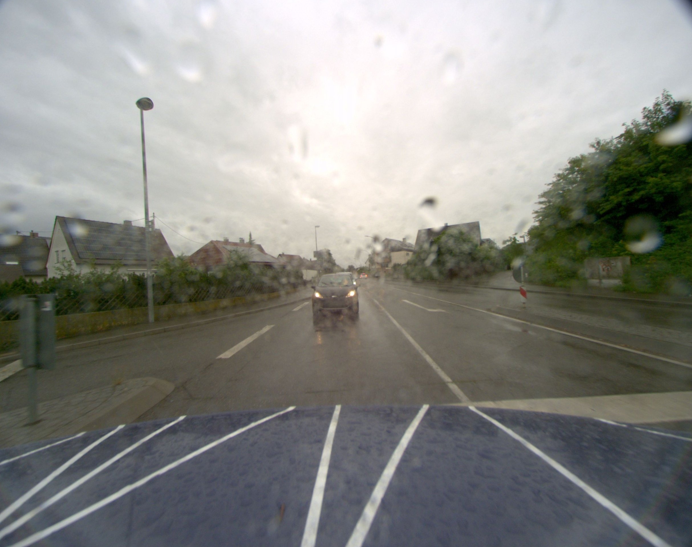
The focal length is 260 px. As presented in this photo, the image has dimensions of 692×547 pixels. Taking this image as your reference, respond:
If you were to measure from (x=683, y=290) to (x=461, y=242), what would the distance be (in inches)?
665

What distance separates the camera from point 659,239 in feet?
44.4

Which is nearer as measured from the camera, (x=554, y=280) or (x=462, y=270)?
(x=554, y=280)

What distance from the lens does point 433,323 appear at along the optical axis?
781 cm

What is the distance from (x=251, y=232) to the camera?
170ft

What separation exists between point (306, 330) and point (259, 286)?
26.3ft

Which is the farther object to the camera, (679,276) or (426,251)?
(426,251)

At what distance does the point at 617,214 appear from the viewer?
1471cm

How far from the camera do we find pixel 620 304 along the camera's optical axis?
10.3m

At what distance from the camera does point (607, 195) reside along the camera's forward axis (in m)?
14.8

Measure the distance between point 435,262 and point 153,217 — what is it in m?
35.0

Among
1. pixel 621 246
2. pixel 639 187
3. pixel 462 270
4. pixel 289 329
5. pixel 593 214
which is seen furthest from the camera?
pixel 462 270

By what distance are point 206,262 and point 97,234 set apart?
45.2 ft

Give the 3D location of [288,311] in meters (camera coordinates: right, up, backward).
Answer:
(-2.54, -1.67, -11.29)

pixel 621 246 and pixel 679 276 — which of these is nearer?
pixel 679 276

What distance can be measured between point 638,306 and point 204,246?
29.0 metres

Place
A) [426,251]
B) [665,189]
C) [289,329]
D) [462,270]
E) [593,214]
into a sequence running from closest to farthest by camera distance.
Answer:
[289,329] → [665,189] → [593,214] → [462,270] → [426,251]

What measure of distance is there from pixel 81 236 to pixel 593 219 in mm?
42045

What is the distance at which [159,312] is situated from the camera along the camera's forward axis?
9633 millimetres

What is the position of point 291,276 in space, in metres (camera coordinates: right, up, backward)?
(-4.19, -0.19, -19.65)

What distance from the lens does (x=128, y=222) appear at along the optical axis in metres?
30.2

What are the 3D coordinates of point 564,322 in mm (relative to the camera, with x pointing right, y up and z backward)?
(5515, -1245, -6725)

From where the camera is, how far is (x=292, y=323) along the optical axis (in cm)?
847
